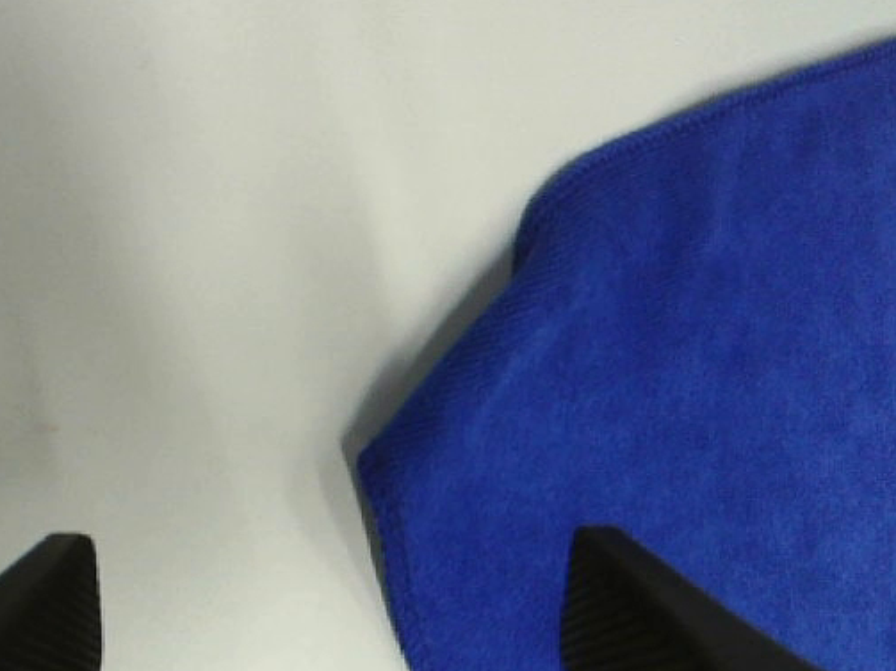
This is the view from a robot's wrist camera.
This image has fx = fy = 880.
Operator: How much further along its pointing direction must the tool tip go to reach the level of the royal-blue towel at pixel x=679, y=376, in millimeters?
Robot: 92 millimeters.
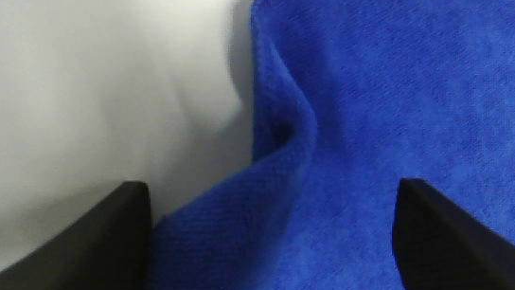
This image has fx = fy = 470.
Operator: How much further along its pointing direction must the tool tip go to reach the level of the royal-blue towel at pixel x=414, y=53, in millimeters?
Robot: 44 millimeters.
